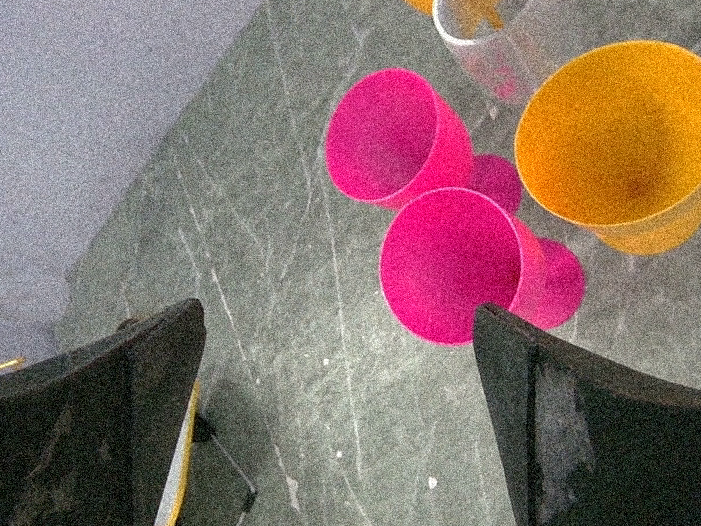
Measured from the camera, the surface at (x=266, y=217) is 57.1 centimeters away.
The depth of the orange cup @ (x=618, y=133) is 24.7 centimeters.
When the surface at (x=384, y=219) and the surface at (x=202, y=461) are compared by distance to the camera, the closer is the surface at (x=384, y=219).
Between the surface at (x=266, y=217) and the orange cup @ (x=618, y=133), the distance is 41.2 centimeters.
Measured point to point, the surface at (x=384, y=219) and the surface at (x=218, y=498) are 40.8 centimeters apart.
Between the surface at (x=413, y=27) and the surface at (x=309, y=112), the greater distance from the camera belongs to the surface at (x=309, y=112).
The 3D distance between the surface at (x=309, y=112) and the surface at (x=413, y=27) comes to 15.3 centimeters.
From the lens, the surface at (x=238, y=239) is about 60.1 centimeters away.
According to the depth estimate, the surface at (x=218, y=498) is 56.9 centimeters from the camera.
